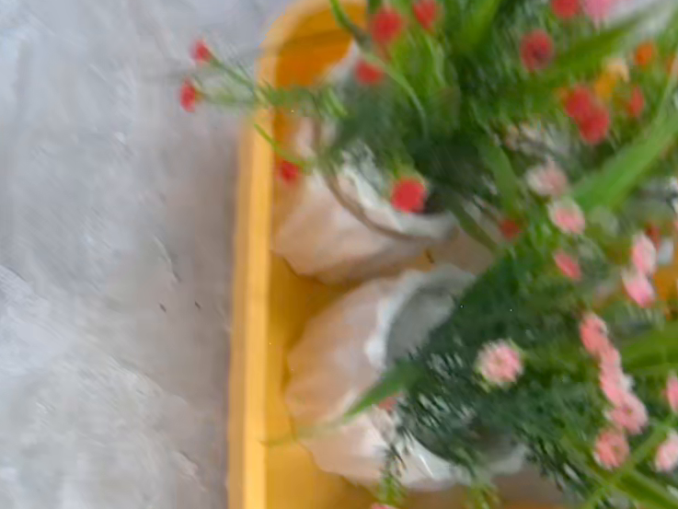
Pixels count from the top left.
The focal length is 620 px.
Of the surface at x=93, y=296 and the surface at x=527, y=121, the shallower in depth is the surface at x=527, y=121.
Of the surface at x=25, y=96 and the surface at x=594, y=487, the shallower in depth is the surface at x=594, y=487.
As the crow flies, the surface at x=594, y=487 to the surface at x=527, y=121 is 11.2 centimeters.
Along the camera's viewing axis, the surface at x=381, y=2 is 22.2 centimeters out.
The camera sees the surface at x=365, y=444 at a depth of 25.3 centimeters.
